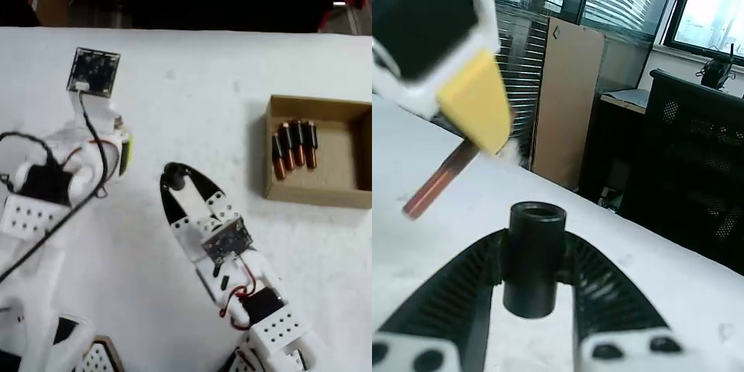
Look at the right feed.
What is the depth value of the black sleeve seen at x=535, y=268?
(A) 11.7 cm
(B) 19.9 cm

A

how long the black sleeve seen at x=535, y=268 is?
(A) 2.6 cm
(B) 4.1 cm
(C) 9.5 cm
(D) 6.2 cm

B

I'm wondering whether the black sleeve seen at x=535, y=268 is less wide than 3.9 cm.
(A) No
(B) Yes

B

